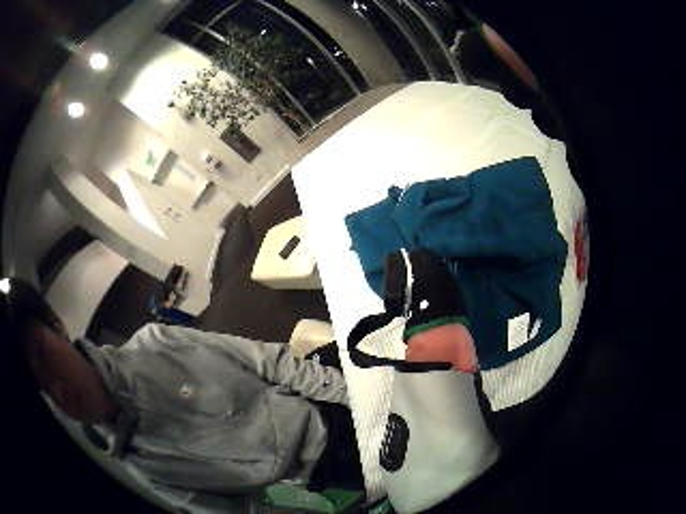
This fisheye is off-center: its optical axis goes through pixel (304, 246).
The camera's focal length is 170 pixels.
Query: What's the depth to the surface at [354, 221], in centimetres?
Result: 30.5 cm
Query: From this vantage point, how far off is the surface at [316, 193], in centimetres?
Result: 52.4 cm
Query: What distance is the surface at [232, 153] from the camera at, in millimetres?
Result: 2536 mm
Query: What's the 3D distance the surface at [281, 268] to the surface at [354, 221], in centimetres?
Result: 73.0 cm
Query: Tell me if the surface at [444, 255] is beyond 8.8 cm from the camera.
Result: yes
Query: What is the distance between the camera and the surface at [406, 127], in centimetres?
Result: 39.9 cm
